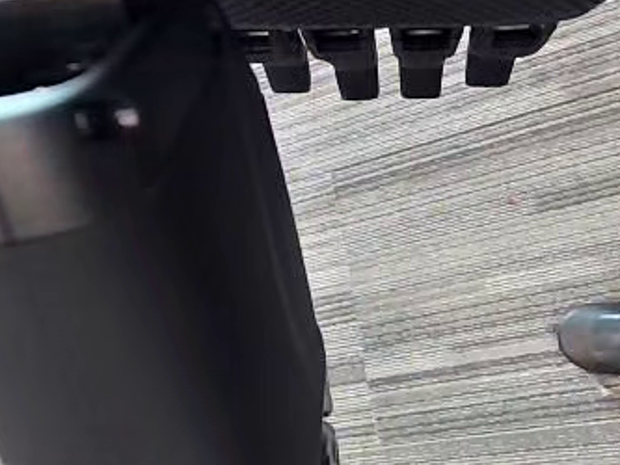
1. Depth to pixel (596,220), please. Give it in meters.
0.556 m.
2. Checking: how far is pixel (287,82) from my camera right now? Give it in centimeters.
12.8 cm.
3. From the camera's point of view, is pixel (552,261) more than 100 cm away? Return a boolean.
False
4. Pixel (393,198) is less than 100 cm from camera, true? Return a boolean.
True
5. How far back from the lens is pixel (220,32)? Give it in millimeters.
66 mm.
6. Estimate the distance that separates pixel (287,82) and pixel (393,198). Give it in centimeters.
53.3 cm.
